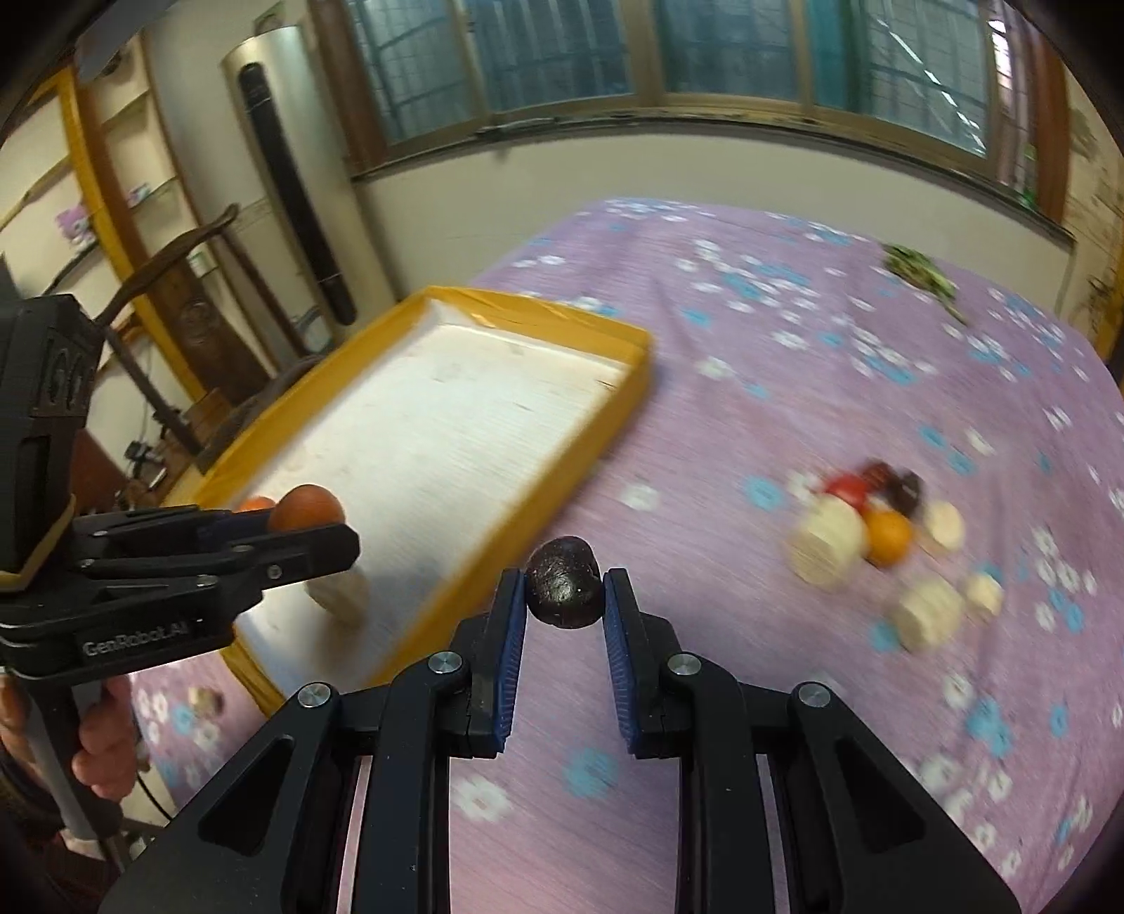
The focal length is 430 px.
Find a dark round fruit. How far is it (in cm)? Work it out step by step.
Location: (563, 576)
Opposite edges: (565, 536), (565, 628)
Size in the image = 628 − 536 = 92 px
Actual size ≈ 2.6 cm
Depth = focal length × actual size ÷ size in the image = 430 × 2.6 ÷ 92 = 12.2 cm
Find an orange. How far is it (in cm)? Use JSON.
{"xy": [887, 528], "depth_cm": 16.3}
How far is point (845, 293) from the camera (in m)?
0.345
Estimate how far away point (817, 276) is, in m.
0.373
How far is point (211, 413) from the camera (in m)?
1.334
